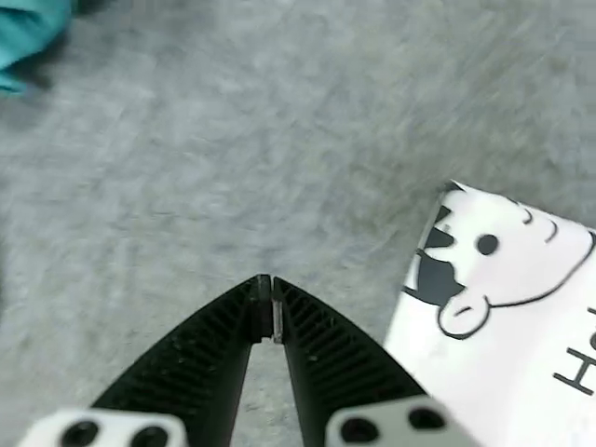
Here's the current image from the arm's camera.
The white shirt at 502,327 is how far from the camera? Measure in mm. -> 209 millimeters
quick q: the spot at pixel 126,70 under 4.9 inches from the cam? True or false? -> false
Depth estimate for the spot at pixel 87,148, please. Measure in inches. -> 8.2 inches
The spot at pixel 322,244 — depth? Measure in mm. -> 216 millimeters
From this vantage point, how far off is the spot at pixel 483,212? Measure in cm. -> 20.9 centimeters
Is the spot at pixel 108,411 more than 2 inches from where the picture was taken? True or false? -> true
